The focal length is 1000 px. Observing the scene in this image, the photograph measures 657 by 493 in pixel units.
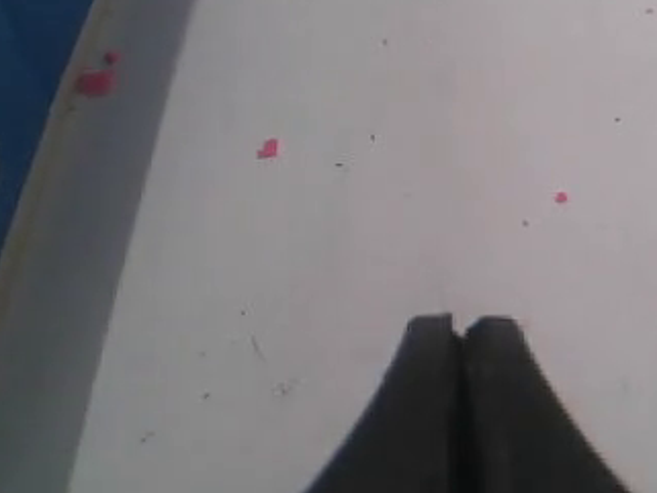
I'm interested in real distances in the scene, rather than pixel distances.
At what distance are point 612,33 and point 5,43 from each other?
0.203 meters

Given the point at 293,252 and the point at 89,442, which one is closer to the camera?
the point at 89,442

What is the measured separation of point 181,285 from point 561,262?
11.3 centimetres

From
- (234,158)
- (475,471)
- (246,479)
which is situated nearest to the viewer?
(475,471)

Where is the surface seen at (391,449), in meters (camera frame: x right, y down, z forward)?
(0.006, 0.017, 0.088)

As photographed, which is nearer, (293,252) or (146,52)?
(293,252)

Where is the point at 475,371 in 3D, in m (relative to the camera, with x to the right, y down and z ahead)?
(0.015, 0.012, 0.101)

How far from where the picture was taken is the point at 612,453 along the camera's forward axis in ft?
0.820

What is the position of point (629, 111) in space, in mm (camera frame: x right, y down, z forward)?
(98, -44, 320)

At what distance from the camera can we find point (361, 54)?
1.194 ft

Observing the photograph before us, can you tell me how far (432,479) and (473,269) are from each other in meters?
0.212

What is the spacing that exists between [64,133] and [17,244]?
5.1 cm

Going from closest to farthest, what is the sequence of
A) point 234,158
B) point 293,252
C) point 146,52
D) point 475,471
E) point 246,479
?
point 475,471, point 246,479, point 293,252, point 234,158, point 146,52

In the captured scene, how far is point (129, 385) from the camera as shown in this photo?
0.293 meters

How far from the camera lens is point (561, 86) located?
33.3 cm

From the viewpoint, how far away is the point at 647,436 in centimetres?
25.1

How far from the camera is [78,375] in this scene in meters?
0.299

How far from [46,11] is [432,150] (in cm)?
14.4

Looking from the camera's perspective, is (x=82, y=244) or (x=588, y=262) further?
(x=82, y=244)

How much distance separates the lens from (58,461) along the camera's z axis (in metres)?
0.283

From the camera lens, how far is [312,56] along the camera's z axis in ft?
1.208

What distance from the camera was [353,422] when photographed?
271mm

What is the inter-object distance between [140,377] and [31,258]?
0.208ft
